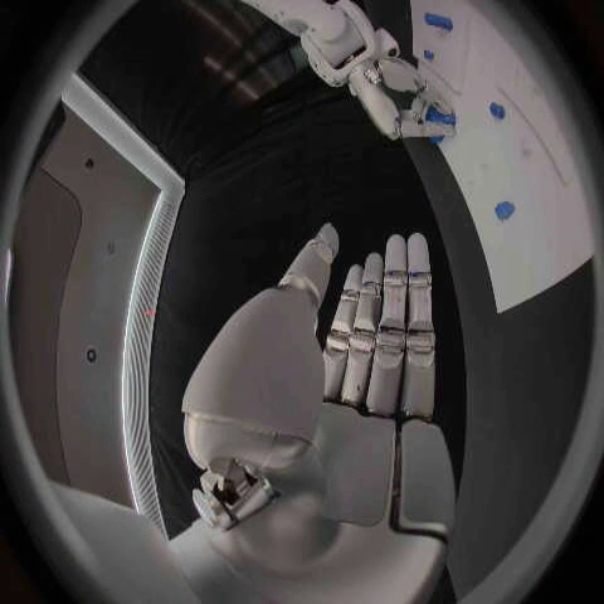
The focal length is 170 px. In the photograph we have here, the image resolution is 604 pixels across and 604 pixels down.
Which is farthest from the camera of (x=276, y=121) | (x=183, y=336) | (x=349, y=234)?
(x=276, y=121)

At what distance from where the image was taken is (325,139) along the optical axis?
0.901 meters

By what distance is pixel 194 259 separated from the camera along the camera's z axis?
1016 millimetres

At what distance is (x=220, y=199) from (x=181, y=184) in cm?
65.7

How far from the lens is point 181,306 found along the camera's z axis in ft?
3.147

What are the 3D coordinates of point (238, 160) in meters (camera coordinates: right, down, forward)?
(-0.535, -0.924, 1.147)

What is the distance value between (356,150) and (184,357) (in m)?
1.405

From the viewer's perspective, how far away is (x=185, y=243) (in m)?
1.099

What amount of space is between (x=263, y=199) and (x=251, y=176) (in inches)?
10.15

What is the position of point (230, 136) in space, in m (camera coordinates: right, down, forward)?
(-0.647, -1.171, 1.153)

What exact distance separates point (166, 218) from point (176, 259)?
0.380 meters

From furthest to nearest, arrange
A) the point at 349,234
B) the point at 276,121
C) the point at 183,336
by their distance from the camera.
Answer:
the point at 276,121
the point at 183,336
the point at 349,234

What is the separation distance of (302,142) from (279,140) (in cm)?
21.3

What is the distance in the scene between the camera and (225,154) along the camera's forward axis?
1244 mm

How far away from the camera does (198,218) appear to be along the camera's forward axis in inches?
44.21

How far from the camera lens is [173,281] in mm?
1049

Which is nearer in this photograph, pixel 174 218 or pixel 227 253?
pixel 227 253

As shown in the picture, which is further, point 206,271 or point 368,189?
point 206,271

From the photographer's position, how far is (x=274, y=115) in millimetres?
1108

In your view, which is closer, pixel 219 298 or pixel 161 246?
pixel 219 298

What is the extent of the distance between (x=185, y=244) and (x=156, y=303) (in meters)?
0.446

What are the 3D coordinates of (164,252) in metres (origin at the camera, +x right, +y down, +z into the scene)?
(-1.169, -0.337, 1.121)

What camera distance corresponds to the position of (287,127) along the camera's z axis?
1.054 metres
